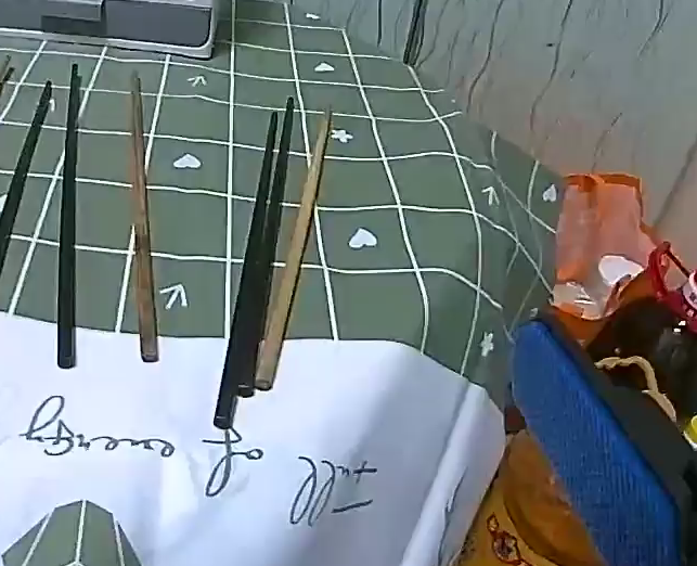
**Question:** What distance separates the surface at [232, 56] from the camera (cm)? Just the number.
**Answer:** 48.3

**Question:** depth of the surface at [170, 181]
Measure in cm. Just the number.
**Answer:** 35.6

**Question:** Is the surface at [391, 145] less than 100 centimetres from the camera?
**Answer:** Yes

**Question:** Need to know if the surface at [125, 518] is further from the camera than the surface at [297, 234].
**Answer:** No

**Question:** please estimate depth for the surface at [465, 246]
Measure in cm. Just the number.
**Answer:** 37.3

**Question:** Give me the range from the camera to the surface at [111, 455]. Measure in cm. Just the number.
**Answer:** 23.1

